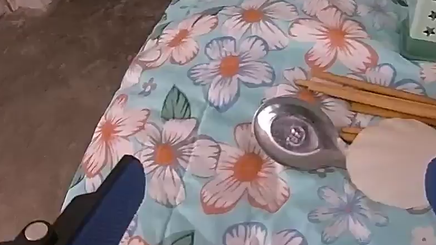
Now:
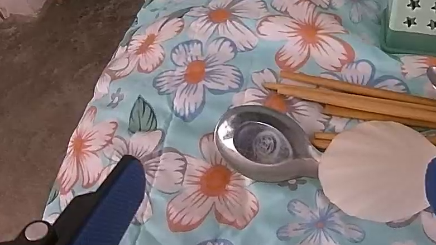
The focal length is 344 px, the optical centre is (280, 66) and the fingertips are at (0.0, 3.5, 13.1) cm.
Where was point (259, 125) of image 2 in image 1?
[291, 117]
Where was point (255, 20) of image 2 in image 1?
[287, 22]
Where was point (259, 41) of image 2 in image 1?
[289, 41]
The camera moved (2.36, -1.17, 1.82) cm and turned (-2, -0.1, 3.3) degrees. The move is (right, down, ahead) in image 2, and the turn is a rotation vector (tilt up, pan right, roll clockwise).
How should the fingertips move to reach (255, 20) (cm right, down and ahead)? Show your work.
Same point in image 1: (287, 22)
Lens distortion: small
Corrected for the turn = (287, 22) rotated by (2, 0.1, -3.3) degrees = (285, 9)
Disparity in x = 285 - 255 = 30 px
Pixels from centre = 285 - 280 = 5 px
Depth = (focal length × move right - pixels from centre × move ahead) / disparity = (344 × 2.36 - 5 × 1.82) / 30 = (811.84 - 9.1) / 30 = 802.74 / 30 = 26.8 cm
Right of the camera = (x - centre x) × depth / focal length = (255 - 280) × 26.8 / 344 = -1.9 cm
Down from the camera = (y - centre y) × depth / focal length = (20 - 66) × 26.8 / 344 = -3.6 cm
Offset = (right, down, depth) - fingertips = (-1.9, -3.6, 26.8) - (0.0, 3.5, 13.1) = (-1.9, -7.1, 13.7) cm
Between the fingers? no
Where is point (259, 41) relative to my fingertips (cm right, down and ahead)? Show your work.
Same point in image 1: (289, 41)
Lens distortion: small
Corrected for the turn = (289, 41) rotated by (2, 0.1, -3.3) degrees = (288, 28)
Disparity in x = 288 - 259 = 29 px
Pixels from centre = 288 - 280 = 8 px
Depth = (focal length × move right - pixels from centre × move ahead) / disparity = (344 × 2.36 - 8 × 1.82) / 29 = (811.84 - 14.56) / 29 = 797.28 / 29 = 27.5 cm
Right of the camera = (x - centre x) × depth / focal length = (259 - 280) × 27.5 / 344 = -1.7 cm
Down from the camera = (y - centre y) × depth / focal length = (41 - 66) × 27.5 / 344 = -2.0 cm
Offset = (right, down, depth) - fingertips = (-1.7, -2.0, 27.5) - (0.0, 3.5, 13.1) = (-1.7, -5.5, 14.4) cm
Between the fingers? no
